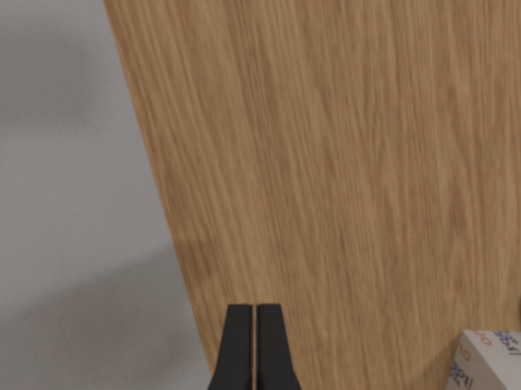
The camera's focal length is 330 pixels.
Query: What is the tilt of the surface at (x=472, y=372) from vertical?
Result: 0°.
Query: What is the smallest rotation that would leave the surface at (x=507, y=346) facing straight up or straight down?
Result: 78°.
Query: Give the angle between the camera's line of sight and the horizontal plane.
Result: 72°.
